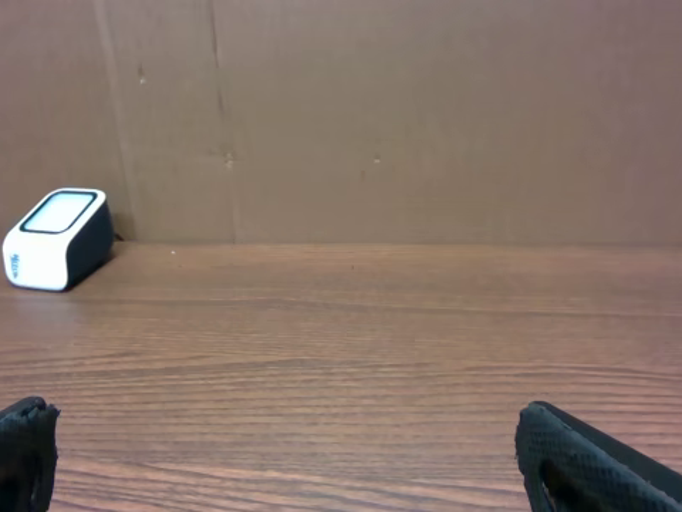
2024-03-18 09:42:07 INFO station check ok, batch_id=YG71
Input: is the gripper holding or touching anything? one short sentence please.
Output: no, the gripper isn't holding or touching anything.
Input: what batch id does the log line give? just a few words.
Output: batch id YG71
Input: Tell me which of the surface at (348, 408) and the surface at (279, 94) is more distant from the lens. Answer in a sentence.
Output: Ranking the surface at (348, 408) and the surface at (279, 94) by depth, the farther comes out as the surface at (279, 94).
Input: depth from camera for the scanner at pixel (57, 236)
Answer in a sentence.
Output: From the viewpoint of this photo, the scanner at pixel (57, 236) is 0.500 m away.
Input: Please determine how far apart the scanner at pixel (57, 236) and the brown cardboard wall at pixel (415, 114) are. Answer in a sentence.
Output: The distance from the scanner at pixel (57, 236) to the brown cardboard wall at pixel (415, 114) is 0.448 m.
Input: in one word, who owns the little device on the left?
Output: unknown
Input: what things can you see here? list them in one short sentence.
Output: there's a small white and black device, a wood-grain table, a brown board behind it and two dark gripper fingers.
